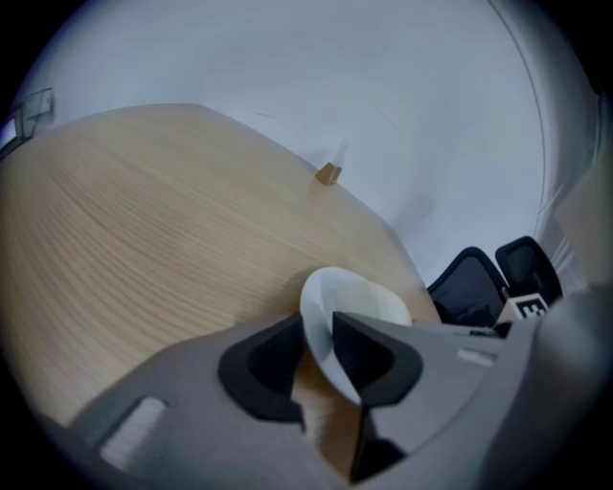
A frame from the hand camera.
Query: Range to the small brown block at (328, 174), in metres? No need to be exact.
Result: Roughly 0.39 metres.
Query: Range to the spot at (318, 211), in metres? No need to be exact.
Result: Roughly 0.27 metres.
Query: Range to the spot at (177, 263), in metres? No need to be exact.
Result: Roughly 0.08 metres.
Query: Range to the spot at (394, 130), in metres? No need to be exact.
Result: Roughly 0.39 metres.
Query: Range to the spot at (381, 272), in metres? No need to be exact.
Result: Roughly 0.27 metres.
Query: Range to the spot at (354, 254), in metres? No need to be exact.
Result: Roughly 0.25 metres.
